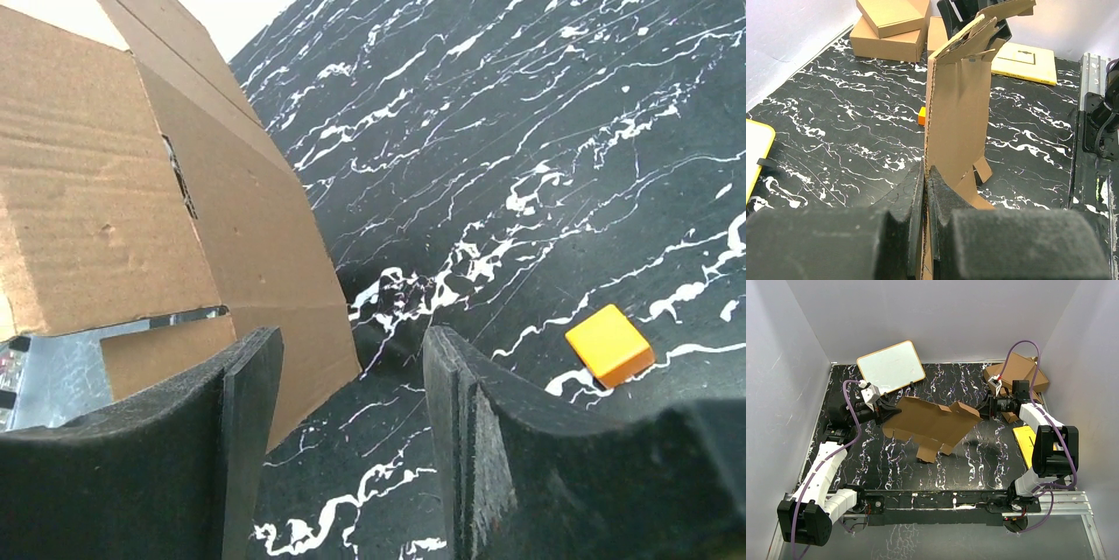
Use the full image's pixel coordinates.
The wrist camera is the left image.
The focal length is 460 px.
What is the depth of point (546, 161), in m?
0.322
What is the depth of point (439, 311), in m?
0.326
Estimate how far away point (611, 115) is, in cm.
30.6
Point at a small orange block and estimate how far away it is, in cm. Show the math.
Location: (609, 346)
Endpoints: (589, 317), (632, 376)
Size in the image = sqrt((632 - 589)**2 + (376 - 317)**2) = 73 px
Actual size ~ 3.7 cm
Distance from the camera = focal length * actual size / size in the image = 460 * 3.7 / 73 = 23.3 cm
